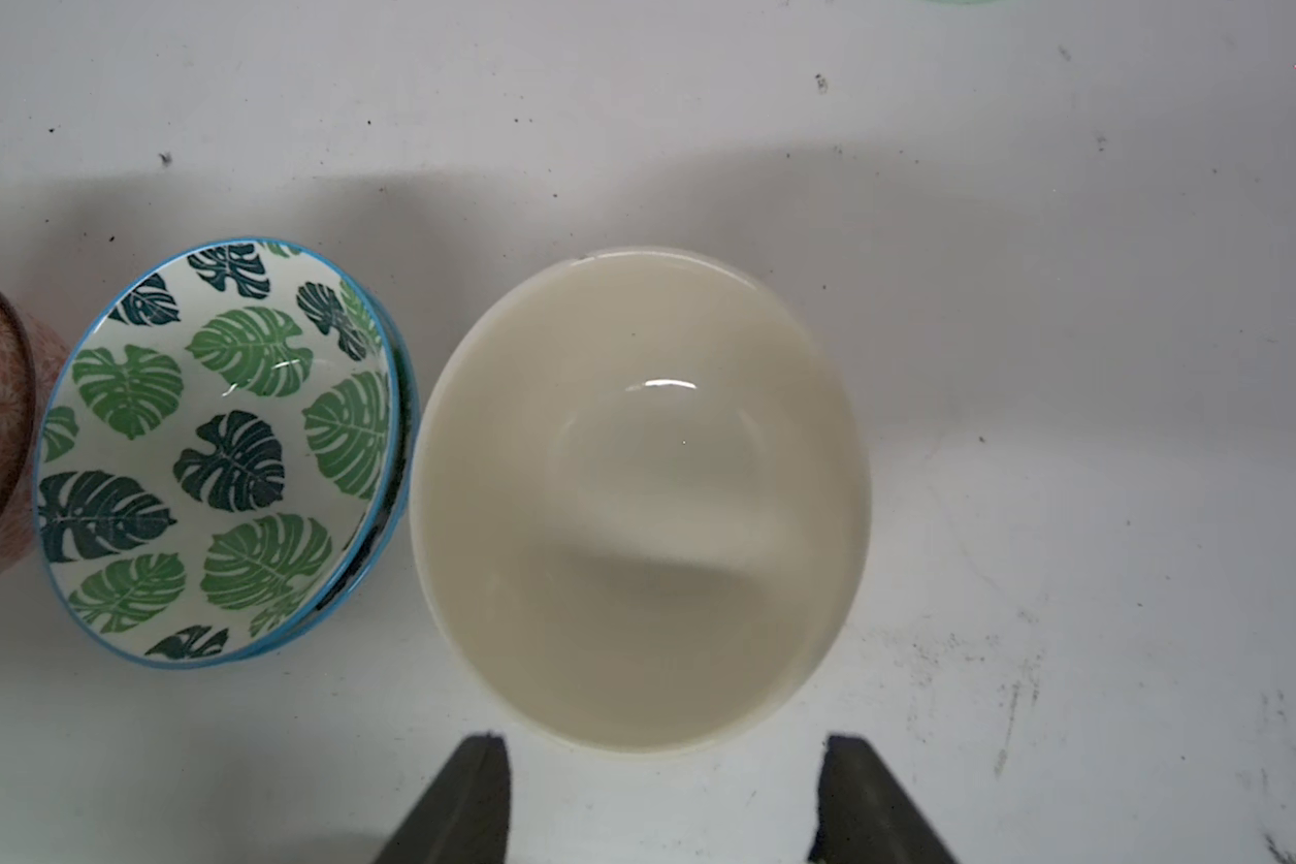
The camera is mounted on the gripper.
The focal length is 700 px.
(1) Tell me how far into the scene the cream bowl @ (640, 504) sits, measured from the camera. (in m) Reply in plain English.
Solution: The cream bowl @ (640, 504) sits 0.220 m from the camera.
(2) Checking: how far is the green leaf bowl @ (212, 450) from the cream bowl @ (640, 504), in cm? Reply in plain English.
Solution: A string stretched from the green leaf bowl @ (212, 450) to the cream bowl @ (640, 504) would measure 16.3 cm.
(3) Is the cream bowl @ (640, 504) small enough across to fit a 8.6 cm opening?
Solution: no
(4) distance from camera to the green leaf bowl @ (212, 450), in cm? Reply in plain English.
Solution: In camera coordinates, the green leaf bowl @ (212, 450) has a depth of 25.6 cm.
